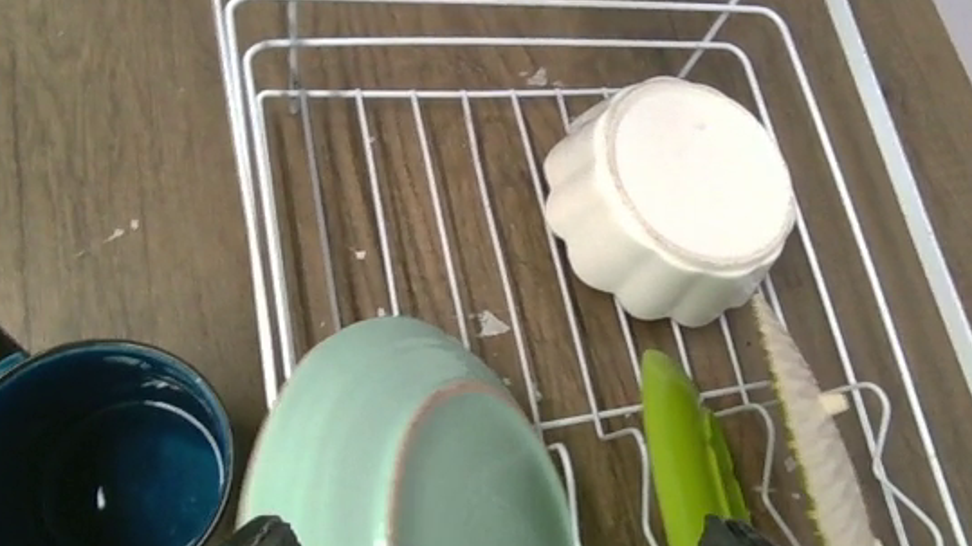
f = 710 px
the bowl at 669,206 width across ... 124 millimetres
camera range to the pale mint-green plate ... 212 millimetres
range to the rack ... 399 millimetres
